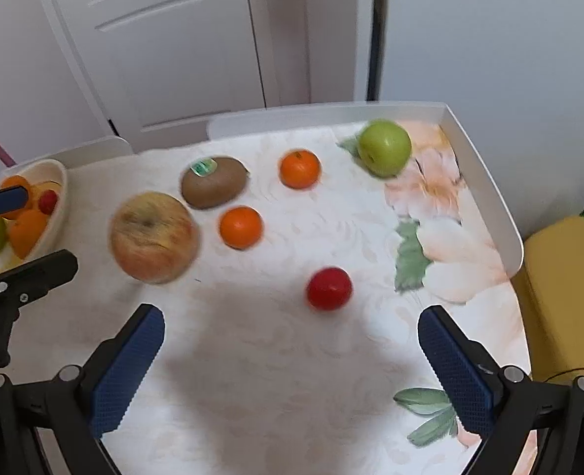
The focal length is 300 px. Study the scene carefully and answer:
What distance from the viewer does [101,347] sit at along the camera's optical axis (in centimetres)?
7.4

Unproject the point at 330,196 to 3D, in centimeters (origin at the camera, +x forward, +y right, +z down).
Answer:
(27.6, 3.5, -3.8)

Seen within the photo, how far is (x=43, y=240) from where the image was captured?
9.26 inches

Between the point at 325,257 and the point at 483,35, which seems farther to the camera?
the point at 483,35

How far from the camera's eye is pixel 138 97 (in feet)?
3.622

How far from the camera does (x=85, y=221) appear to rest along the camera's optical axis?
283mm

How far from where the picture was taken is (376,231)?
25.3 cm

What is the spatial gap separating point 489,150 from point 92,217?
24.58 inches

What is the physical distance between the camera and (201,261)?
24.9 cm

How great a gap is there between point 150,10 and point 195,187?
103.1cm

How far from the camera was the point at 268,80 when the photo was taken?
3.644 ft

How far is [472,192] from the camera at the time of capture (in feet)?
0.858

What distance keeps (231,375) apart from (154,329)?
12.1 centimetres

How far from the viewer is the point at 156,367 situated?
0.661 feet

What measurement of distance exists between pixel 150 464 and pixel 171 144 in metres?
1.445

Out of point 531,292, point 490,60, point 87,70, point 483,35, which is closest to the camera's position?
point 483,35

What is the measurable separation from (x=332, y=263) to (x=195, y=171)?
0.144 m

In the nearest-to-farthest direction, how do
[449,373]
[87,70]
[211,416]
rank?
1. [449,373]
2. [211,416]
3. [87,70]

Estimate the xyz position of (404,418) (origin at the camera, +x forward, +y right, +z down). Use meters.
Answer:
(0.171, 0.077, 0.125)

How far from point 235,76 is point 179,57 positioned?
24.7cm

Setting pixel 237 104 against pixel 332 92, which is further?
pixel 237 104

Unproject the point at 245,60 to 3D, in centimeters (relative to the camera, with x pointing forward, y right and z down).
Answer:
(102.5, -18.1, -68.6)

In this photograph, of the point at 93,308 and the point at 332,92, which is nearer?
the point at 93,308
